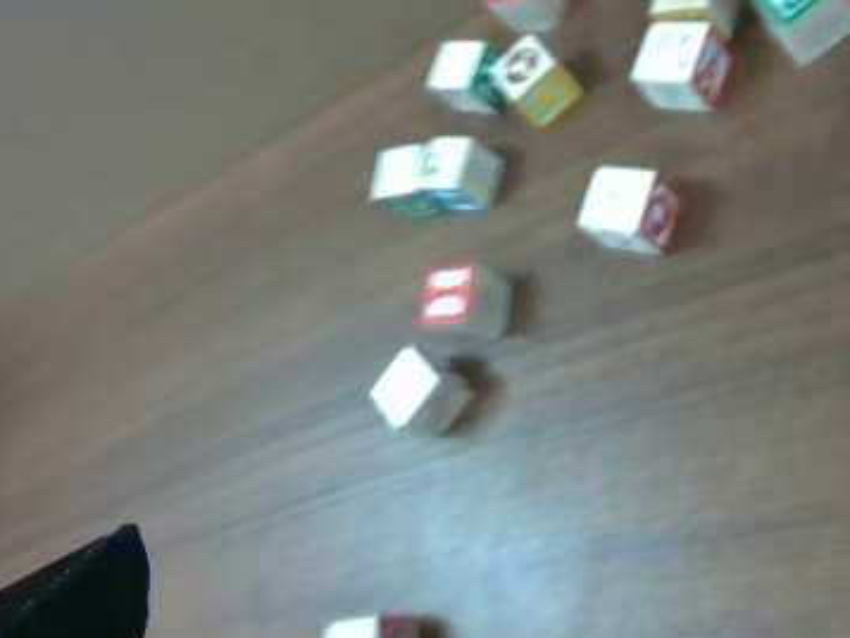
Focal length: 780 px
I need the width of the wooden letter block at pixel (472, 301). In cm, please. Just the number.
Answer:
4.5
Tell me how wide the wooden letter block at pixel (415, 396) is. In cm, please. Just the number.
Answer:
4.1
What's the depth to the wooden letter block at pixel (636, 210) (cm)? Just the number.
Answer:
33.5
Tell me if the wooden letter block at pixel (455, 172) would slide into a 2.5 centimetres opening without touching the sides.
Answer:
No
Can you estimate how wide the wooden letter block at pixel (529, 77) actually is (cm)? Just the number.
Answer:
4.3
